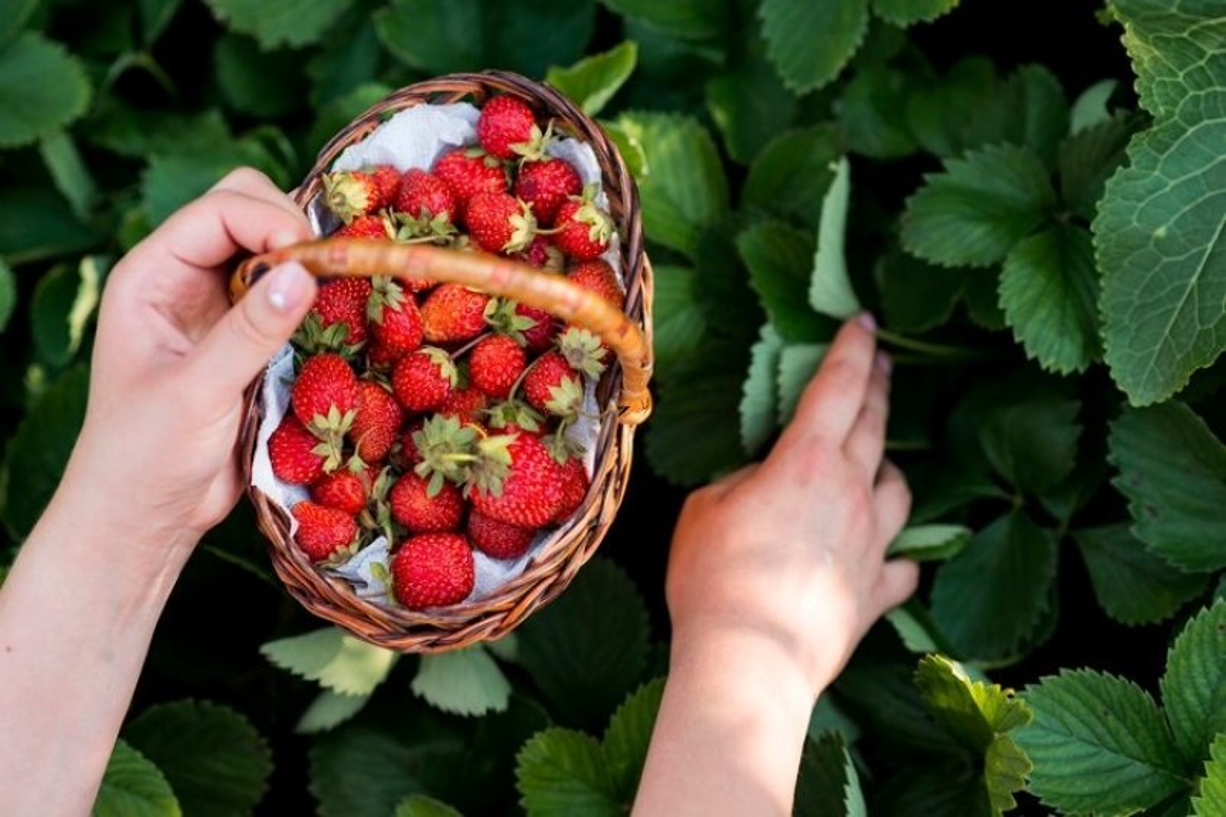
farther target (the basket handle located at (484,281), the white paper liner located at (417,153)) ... the white paper liner
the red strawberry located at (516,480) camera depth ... 27.6 inches
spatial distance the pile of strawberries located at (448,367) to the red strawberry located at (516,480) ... 2.1 inches
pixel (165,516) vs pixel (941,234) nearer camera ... pixel (165,516)
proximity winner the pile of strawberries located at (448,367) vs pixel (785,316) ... the pile of strawberries located at (448,367)
